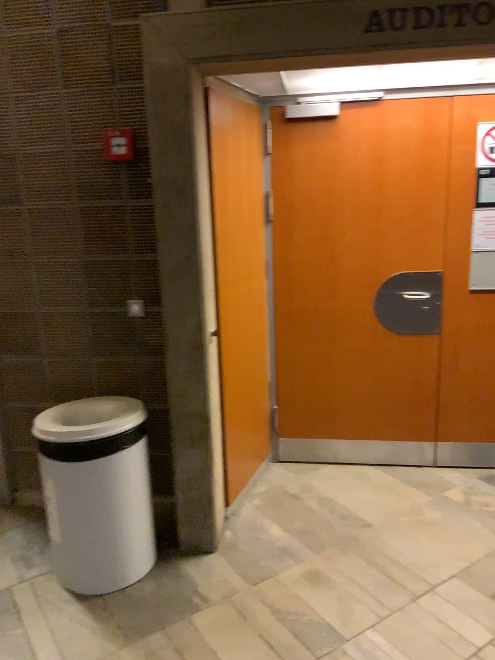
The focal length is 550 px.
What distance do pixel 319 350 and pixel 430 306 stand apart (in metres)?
0.66

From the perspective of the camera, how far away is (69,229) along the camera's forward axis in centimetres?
264

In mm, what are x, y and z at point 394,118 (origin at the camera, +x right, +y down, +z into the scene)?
(769, -1060, 2863)

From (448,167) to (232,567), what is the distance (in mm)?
2238

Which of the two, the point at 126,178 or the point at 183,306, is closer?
the point at 183,306

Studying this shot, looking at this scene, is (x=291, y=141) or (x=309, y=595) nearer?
(x=309, y=595)

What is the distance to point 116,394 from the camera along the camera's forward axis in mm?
2783

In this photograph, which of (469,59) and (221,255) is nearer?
(469,59)

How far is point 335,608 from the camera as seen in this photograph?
2.16m

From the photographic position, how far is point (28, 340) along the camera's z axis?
2.80 metres

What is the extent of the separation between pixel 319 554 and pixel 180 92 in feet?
6.72

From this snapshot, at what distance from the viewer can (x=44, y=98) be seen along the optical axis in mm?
2514

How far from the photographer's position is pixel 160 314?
263 centimetres

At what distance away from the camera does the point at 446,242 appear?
9.75ft

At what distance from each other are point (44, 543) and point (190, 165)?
6.25 ft

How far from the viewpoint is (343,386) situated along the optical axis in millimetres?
3234

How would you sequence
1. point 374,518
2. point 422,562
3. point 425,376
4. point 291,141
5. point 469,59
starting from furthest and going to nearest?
point 425,376, point 291,141, point 374,518, point 422,562, point 469,59

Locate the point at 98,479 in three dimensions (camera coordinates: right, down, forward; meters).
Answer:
(-0.59, 0.62, 2.18)

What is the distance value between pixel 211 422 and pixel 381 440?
124cm

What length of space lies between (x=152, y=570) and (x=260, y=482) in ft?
3.00

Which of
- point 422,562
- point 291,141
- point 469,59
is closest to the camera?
point 469,59

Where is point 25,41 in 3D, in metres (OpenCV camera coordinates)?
(-0.99, -1.26, 2.47)

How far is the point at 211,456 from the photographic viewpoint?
2.57 metres
